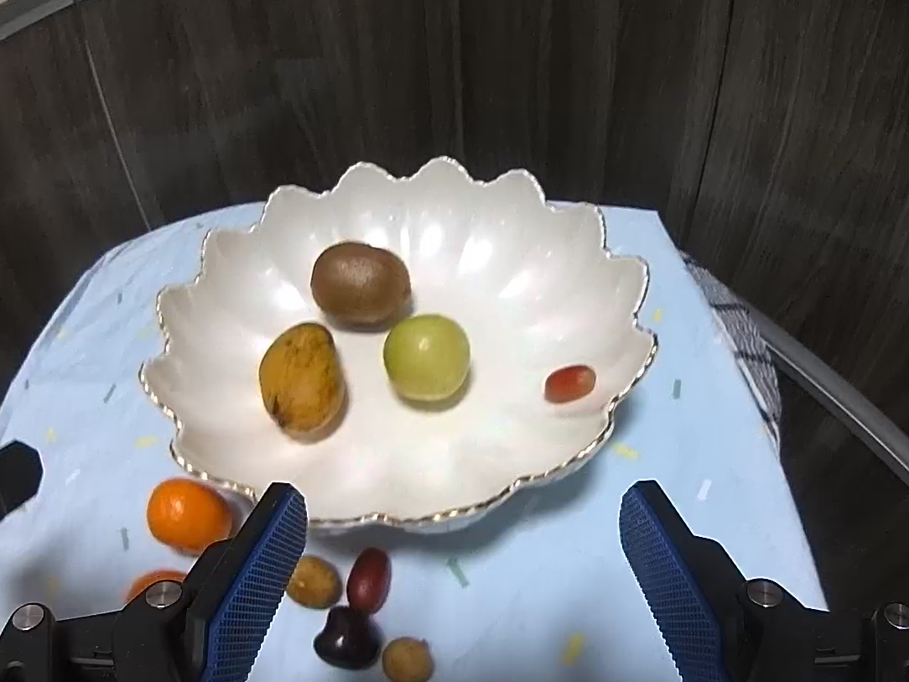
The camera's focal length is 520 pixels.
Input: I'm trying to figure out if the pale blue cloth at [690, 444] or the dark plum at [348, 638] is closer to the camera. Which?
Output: The closer one is the dark plum.
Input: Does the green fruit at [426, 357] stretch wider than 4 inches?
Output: No
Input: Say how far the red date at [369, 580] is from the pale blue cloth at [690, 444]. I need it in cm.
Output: ~18.5 centimeters
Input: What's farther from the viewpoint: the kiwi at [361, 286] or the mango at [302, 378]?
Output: That's the kiwi.
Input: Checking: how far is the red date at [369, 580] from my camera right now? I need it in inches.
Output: I'd say 8.5 inches.
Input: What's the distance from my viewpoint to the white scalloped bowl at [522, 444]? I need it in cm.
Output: Around 26.3 centimeters.
